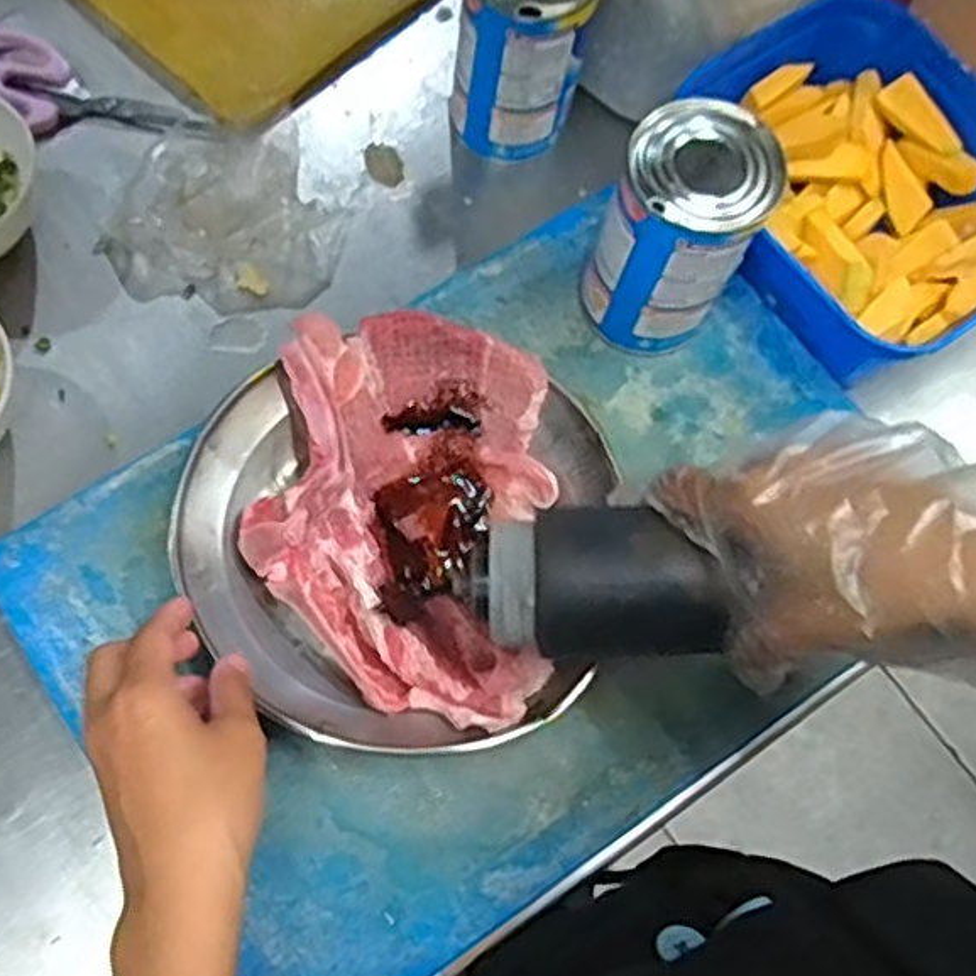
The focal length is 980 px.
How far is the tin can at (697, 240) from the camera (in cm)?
49.8
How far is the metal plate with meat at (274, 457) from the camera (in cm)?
48.9
